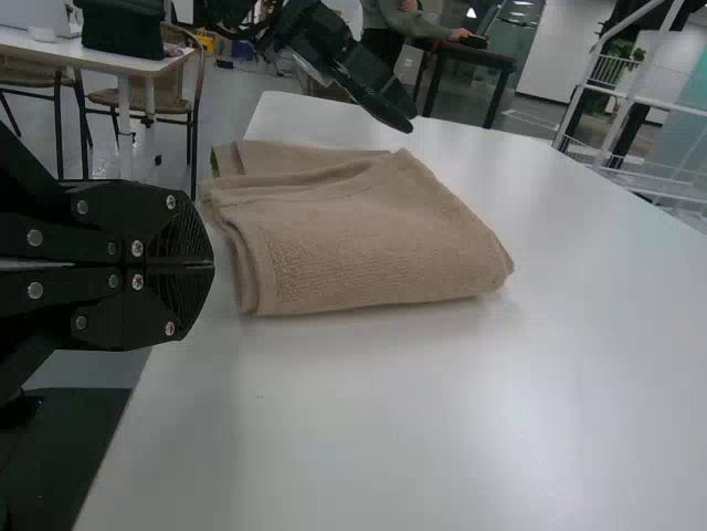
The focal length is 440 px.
camera range to the spot at (431, 297): 27.5 centimetres
the spot at (450, 187) → the spot at (282, 33) length: 25.4 centimetres
less depth (the spot at (282, 33) vs the spot at (225, 493)): the spot at (225, 493)
the spot at (483, 242) z distance from camera: 28.8 centimetres
the spot at (21, 104) distance from viewpoint: 292.3 centimetres
farther of the spot at (191, 448) and the spot at (450, 187): the spot at (450, 187)
measured distance the spot at (483, 242) to the spot at (191, 448): 20.8 centimetres
